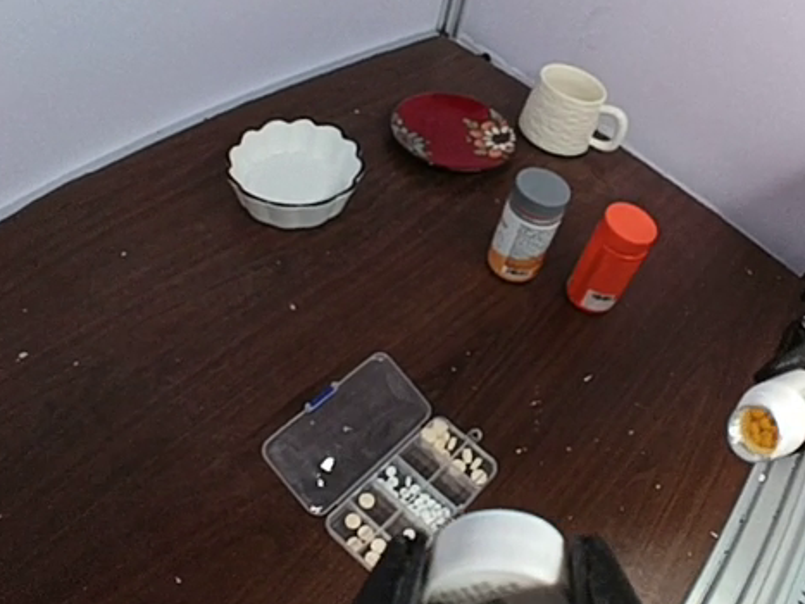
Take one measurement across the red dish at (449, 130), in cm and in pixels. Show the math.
True span ≈ 15.5 cm
Opposite edges: (392, 116), (514, 147)
Span in the image = √((514 - 392)² + (147 - 116)²) = 126 px
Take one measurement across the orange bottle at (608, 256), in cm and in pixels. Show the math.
True span ≈ 5.1 cm
Opposite edges: (586, 245), (635, 271)
Span in the image = √((635 - 586)² + (271 - 245)²) = 55 px
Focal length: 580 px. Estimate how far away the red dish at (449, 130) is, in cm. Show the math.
Distance from the camera = focal length · true span / span in the image = 580 · 15.5 / 126 = 71.3 cm
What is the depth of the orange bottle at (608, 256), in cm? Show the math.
Distance from the camera = focal length · true span / span in the image = 580 · 5.1 / 55 = 53.8 cm
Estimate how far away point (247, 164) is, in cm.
55.6
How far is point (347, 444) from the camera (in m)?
0.416
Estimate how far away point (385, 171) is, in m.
0.641
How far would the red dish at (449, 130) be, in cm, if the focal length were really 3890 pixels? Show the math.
Distance from the camera = focal length · true span / span in the image = 3890 · 15.5 / 126 = 478.5 cm
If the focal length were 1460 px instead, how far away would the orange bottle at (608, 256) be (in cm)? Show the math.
Distance from the camera = focal length · true span / span in the image = 1460 · 5.1 / 55 = 135.4 cm
